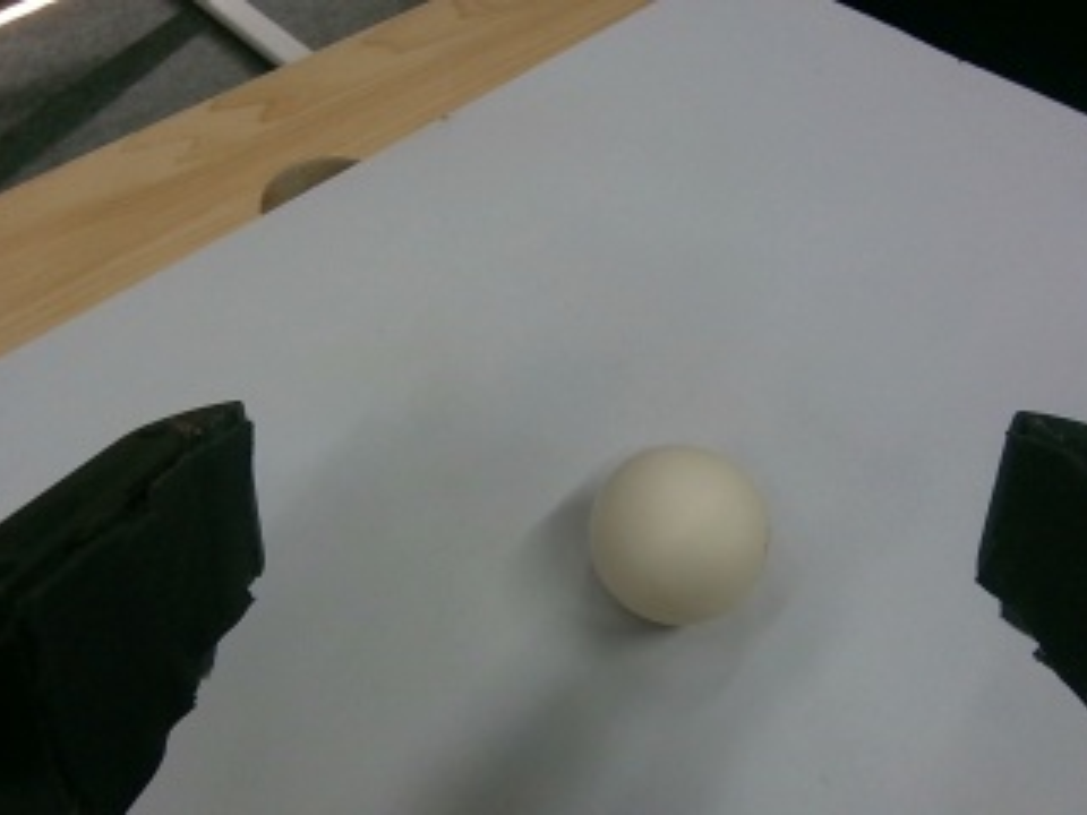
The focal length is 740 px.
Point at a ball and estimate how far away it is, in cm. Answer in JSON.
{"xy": [681, 531], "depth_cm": 15.2}
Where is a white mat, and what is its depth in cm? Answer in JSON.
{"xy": [850, 256], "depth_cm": 25.4}
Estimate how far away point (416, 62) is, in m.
0.34
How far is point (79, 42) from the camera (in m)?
1.37
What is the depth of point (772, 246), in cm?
25.3
